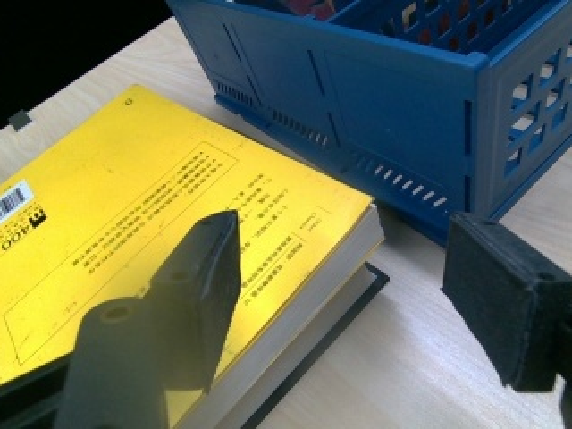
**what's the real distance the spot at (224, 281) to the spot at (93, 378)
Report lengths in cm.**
Close to 3.4 cm.

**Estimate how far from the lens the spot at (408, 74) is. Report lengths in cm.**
About 13.5 cm from the camera.

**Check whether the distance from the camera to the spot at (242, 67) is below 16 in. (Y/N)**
Y

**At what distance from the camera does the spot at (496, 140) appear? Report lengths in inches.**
The depth is 5.6 in.

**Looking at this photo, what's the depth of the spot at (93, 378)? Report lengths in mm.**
Its depth is about 54 mm.

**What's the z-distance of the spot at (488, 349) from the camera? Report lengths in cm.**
Roughly 8.1 cm.

